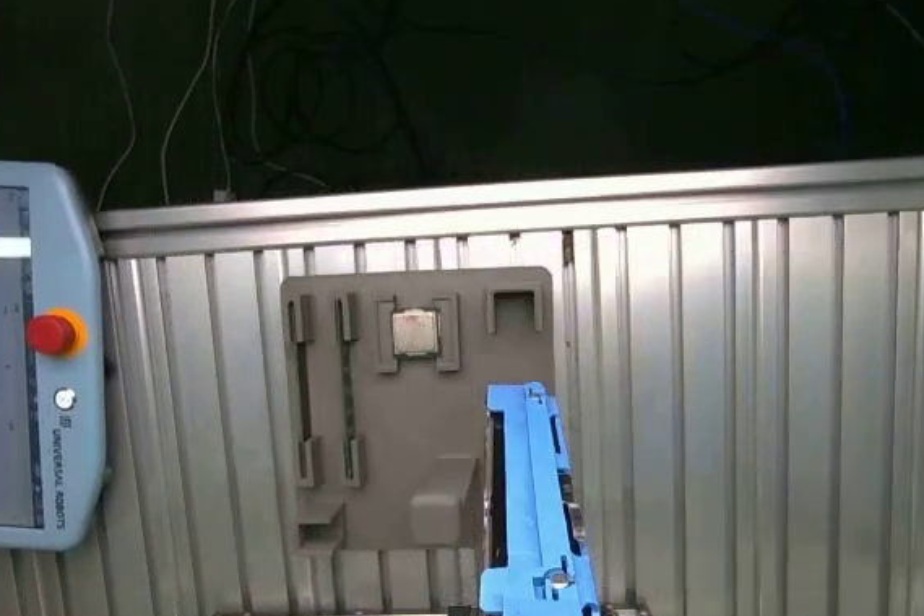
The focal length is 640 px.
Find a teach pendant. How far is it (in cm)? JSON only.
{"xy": [26, 413], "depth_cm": 48.9}
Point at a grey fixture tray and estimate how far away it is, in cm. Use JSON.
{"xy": [408, 413], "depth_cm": 50.1}
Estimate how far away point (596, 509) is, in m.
0.510
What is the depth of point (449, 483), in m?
0.440
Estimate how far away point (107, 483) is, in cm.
52.7
